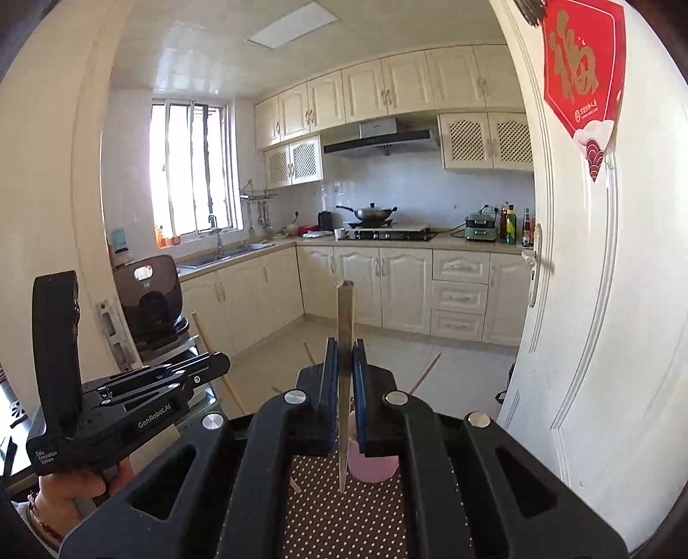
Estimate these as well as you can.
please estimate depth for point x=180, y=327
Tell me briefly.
2.9ft.
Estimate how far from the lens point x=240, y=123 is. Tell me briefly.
7.2ft or so.
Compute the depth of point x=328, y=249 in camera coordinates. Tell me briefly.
Point x=328, y=249 sits about 7.0ft away.
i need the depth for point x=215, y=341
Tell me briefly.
That's 5.4ft.
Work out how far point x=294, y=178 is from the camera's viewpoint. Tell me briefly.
It's 7.9ft away.
